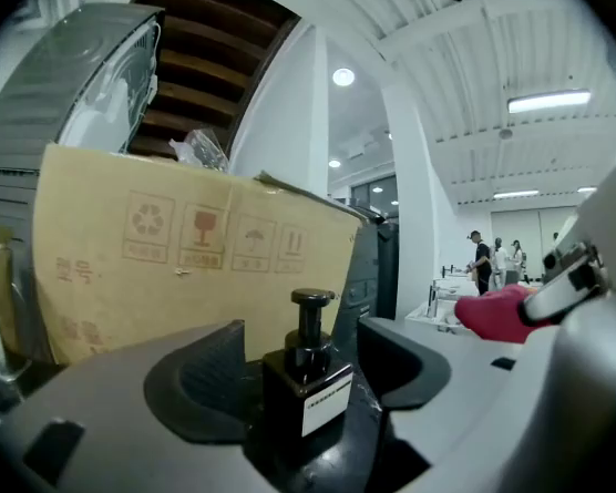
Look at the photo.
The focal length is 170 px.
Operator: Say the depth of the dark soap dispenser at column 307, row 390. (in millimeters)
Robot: 89mm or so.
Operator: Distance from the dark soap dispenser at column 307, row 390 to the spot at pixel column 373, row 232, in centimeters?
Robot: approx 105.7cm
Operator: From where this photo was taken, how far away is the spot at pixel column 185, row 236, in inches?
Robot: The depth is 6.1in.
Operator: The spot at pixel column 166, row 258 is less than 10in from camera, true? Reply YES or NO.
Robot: YES
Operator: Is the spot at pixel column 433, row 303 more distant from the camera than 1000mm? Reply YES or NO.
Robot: NO
